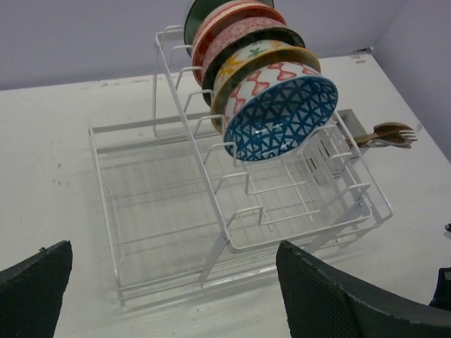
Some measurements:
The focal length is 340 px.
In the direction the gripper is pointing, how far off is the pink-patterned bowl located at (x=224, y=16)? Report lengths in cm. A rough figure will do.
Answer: Approx. 29 cm.
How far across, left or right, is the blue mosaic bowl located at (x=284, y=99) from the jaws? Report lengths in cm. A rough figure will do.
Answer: 11 cm to the right.
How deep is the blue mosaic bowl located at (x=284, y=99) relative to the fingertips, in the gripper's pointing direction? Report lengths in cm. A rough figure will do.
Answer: Approx. 25 cm.
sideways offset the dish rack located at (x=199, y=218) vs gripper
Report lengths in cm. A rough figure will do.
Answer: 3 cm to the right.
